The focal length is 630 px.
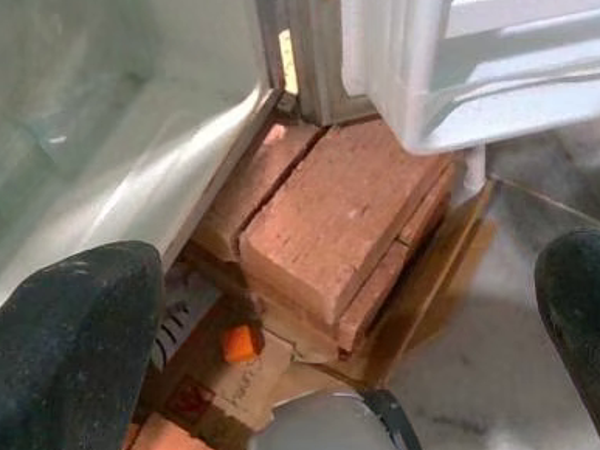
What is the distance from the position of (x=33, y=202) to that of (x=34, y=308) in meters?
0.422

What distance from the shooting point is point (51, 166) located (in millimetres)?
465

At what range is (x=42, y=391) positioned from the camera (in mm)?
62

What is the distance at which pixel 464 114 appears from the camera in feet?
1.327

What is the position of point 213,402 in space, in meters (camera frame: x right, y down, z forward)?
(-0.089, 0.182, 0.646)

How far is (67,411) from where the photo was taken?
67 mm

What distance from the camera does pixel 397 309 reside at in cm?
62.4

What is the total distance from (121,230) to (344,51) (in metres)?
0.204

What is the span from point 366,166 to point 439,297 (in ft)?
0.735

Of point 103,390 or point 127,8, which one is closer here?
point 103,390

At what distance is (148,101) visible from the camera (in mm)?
505

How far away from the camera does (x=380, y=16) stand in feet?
1.110

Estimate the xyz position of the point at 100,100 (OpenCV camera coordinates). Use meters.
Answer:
(-0.151, -0.094, 0.483)

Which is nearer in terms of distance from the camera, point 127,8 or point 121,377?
point 121,377

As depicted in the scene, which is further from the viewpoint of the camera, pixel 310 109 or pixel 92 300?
pixel 310 109

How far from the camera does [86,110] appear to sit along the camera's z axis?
47.6 centimetres

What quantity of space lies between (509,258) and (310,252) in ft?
0.999

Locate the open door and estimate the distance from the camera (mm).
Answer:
[563,5], 318 mm
